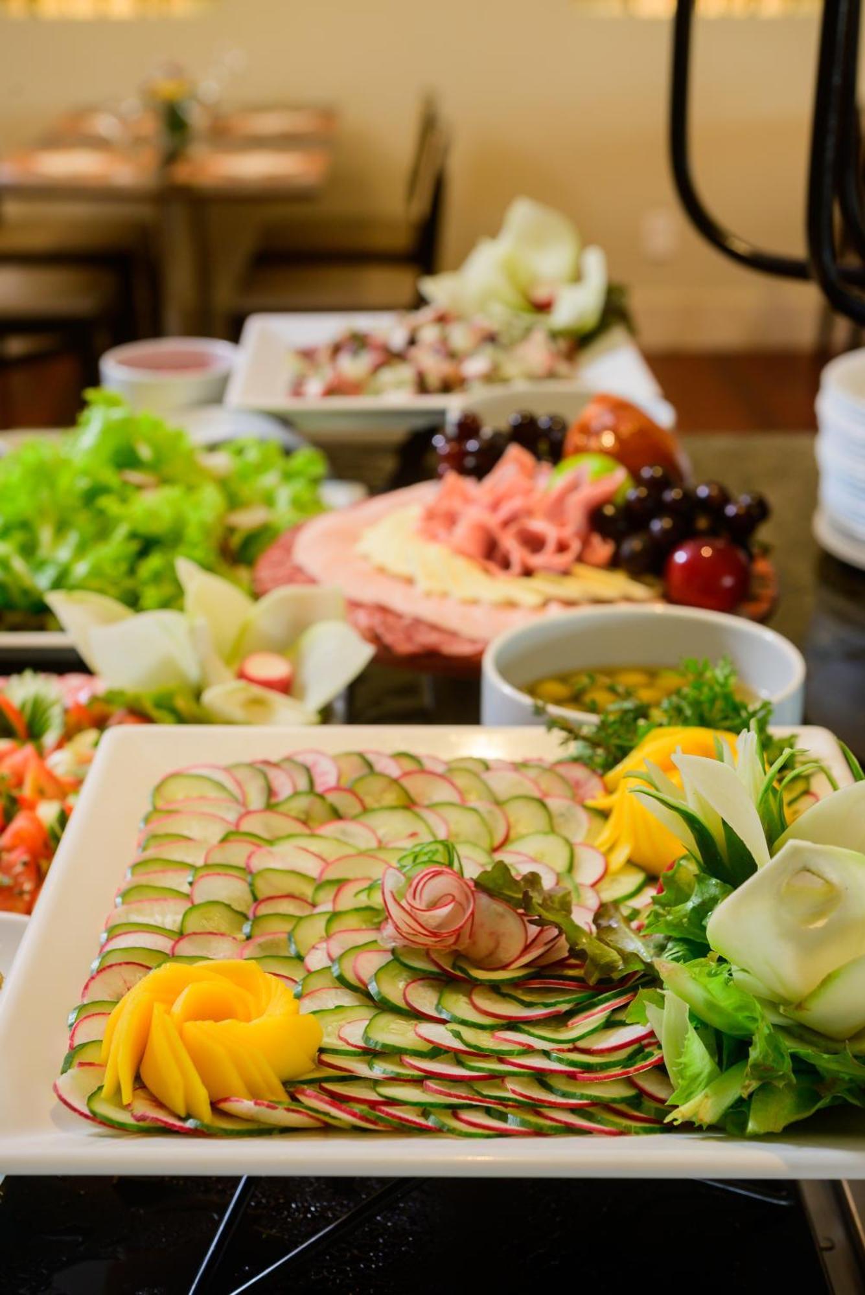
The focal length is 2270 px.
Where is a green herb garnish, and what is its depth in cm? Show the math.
Position in the image: (671, 711)
Edges: (567, 739), (770, 703)
Apparent size = sqrt((770 - 567)^2 + (739 - 703)^2) = 206 px
Physical size ≈ 9.8 cm
Depth = focal length * physical size / apparent size = 2270 * 9.8 / 206 = 108.0 cm
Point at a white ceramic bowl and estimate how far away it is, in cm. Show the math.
Position in the image: (636, 650)
Edges: (483, 660), (797, 650)
Apparent size = sqrt((797 - 483)^2 + (660 - 650)^2) = 314 px
Physical size ≈ 16.6 cm
Depth = focal length * physical size / apparent size = 2270 * 16.6 / 314 = 120.0 cm
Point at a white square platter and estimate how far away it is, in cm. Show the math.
Position in the image: (404, 408)
Edges: (229, 381), (657, 384)
Apparent size = sqrt((657 - 229)^2 + (384 - 381)^2) = 428 px
Physical size ≈ 33.0 cm
Depth = focal length * physical size / apparent size = 2270 * 33.0 / 428 = 175.0 cm
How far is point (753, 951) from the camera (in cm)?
84.5
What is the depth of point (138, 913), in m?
0.96
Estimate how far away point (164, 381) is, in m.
1.73
